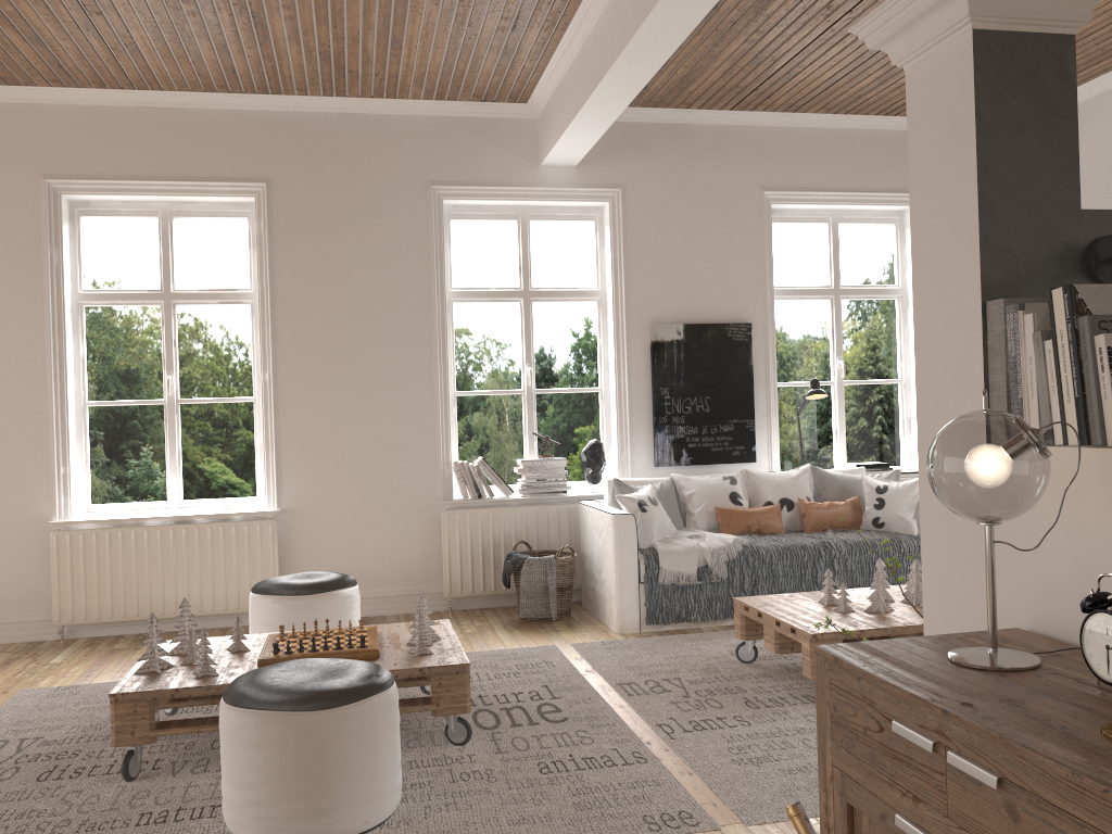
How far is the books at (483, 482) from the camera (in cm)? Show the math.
Endpoints: (474, 462), (490, 498)
Actual size ≈ 24.4 cm
Apparent size = √((490 - 474)² + (498 - 462)²) = 39 px
Focal length ≈ 960 px
Depth = focal length × actual size / apparent size = 960 × 24.4 / 39 = 600.6 cm
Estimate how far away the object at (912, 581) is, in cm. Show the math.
Endpoints: (915, 559), (918, 609)
Actual size ≈ 21.8 cm
Apparent size = √((918 - 915)² + (609 - 559)²) = 50 px
Depth = focal length × actual size / apparent size = 960 × 21.8 / 50 = 418.6 cm
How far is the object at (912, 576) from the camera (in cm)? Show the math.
Endpoints: (915, 559), (911, 599)
Actual size ≈ 17.9 cm
Apparent size = √((915 - 911)² + (599 - 559)²) = 40 px
Depth = focal length × actual size / apparent size = 960 × 17.9 / 40 = 429.6 cm
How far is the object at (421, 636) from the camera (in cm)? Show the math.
Endpoints: (427, 616), (427, 655)
Actual size ≈ 14.3 cm
Apparent size = 655 - 616 = 39 px
Depth = focal length × actual size / apparent size = 960 × 14.3 / 39 = 352.0 cm
